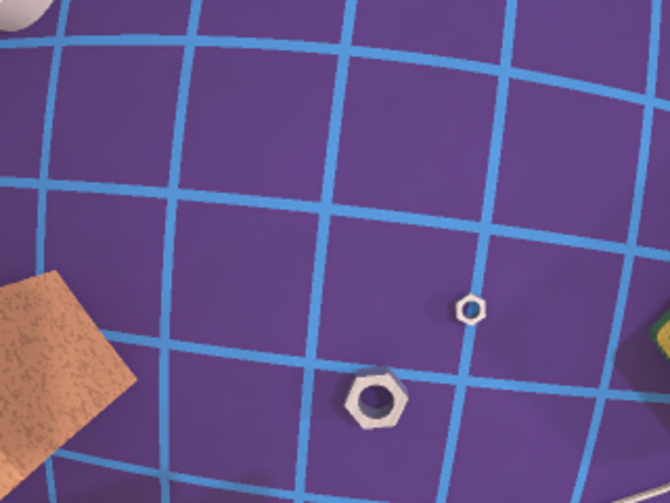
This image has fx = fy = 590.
Operator: How far away does the nut at pixel (384, 411) sit from the point where this was shot? (in metres) Digits only.
Robot: 0.205
Operator: Which is the closer of the two, the spot at (275, 460) or the spot at (88, 405)?
Robot: spot at (88, 405)
Operator: Distance of the spot at (239, 315) from the lens? (in metres) Digits only.
Robot: 0.210
Operator: Is the spot at (532, 36) in excess of 0.1 m from the lens? Yes or no?
Robot: yes
Operator: In the actual world, the spot at (88, 405) is how far from the nut at pixel (384, 411)? (in metres) Digits only.
Robot: 0.102
Operator: Need depth of the spot at (604, 223) from the camera. (in metres) Digits only.
Robot: 0.196
Operator: Please determine how far apart the spot at (275, 460) and the spot at (604, 223) are. (in metres) Digits only.
Robot: 0.150
